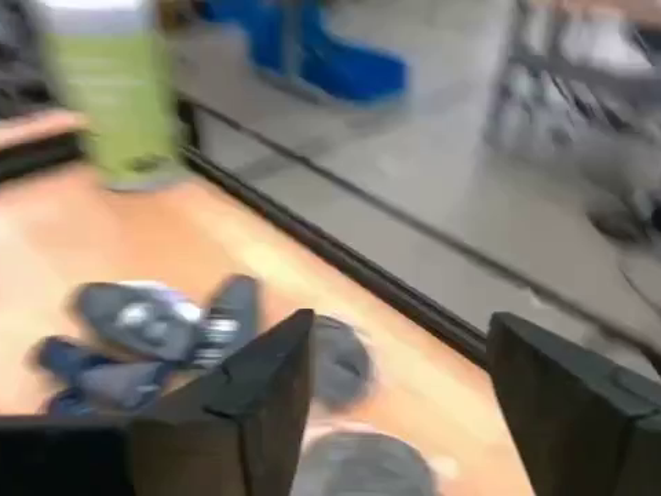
Query: Could you work out the distance between point <532, 54> and point <650, 226>? Measure in meters. Round it.
Result: ~1.0m.
Query: Distance of point <561, 37> from the lens? Measure in meters. Round it.
Result: ~2.0m.
Query: Which one is more in the foreground, point <306, 241> or point <532, 54>?
Result: Point <306, 241>.
Query: I'd like the distance from the camera to point <557, 57>. Measure in meters. Round it.
Result: ~2.1m.
Query: Please tell me the depth of point <428, 240> as seen from the camera. Measure in meters. Round it.
Result: ~1.8m.
Query: How long would a straight line from point <306, 241> to point <561, 37> be? Measure in meters. Round it.
Result: ~2.1m.
